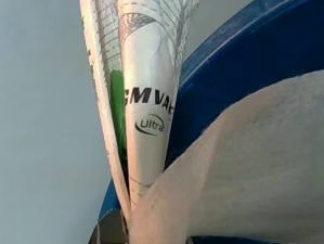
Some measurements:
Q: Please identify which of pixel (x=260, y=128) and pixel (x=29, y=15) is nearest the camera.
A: pixel (x=260, y=128)
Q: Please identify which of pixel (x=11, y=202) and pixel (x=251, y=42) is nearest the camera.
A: pixel (x=251, y=42)
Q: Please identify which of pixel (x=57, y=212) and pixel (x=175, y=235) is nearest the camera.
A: pixel (x=175, y=235)
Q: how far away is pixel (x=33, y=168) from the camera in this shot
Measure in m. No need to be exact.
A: 0.30
